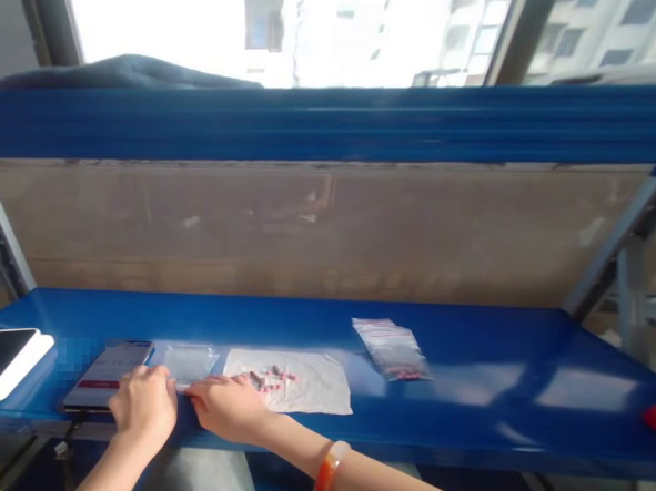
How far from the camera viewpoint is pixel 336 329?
2.079 feet

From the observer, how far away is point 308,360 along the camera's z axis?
0.511m

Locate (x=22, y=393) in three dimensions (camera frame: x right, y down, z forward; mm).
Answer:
(-404, 260, 371)

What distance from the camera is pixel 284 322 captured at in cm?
65.3

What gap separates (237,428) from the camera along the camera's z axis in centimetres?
30.3

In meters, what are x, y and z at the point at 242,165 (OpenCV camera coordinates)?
(-0.189, -0.230, 0.780)

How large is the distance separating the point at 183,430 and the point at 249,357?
0.155m

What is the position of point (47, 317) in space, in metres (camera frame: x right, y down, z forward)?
(-0.544, 0.182, 0.578)

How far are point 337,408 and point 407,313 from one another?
37.6cm

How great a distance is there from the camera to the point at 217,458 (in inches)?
14.85

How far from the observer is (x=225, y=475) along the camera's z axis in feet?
1.190

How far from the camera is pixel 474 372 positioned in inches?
30.12

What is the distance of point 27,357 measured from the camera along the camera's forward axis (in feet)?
1.281

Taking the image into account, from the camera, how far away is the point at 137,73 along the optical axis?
0.230 meters
